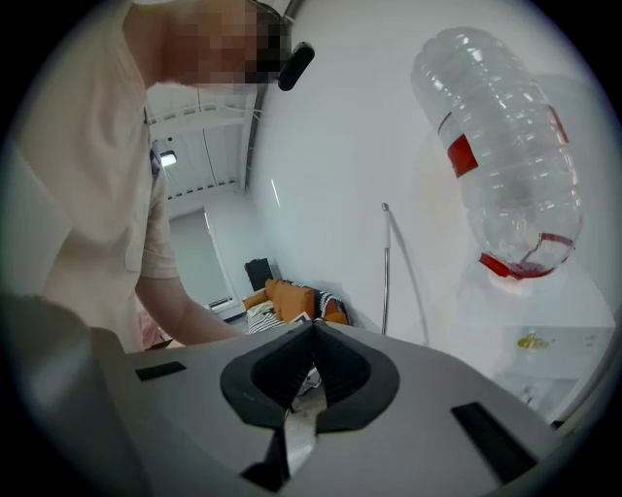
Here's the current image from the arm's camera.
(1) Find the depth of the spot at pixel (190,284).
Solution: 2652 millimetres
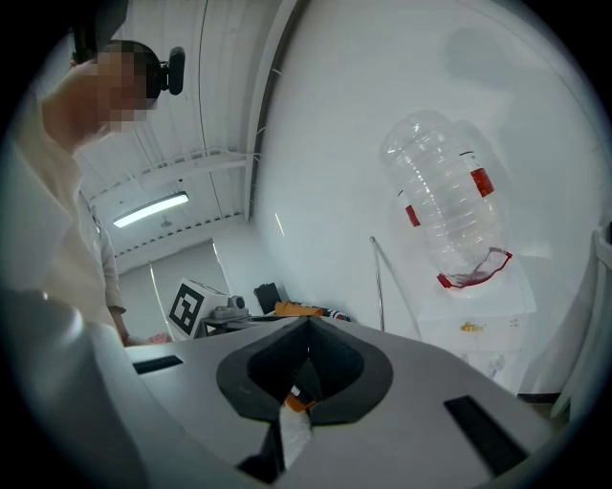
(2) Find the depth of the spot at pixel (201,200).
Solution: 2250 millimetres
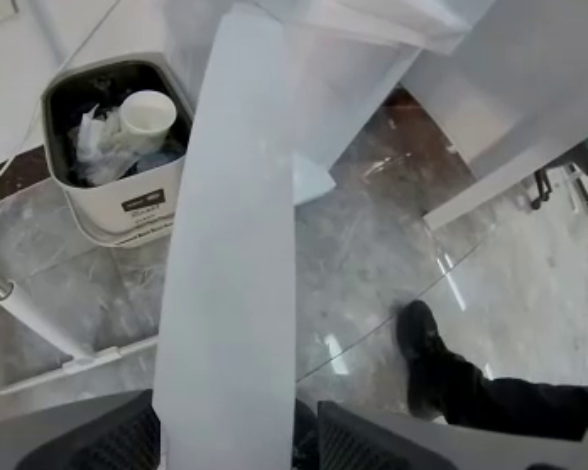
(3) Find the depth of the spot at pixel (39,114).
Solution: 298 millimetres
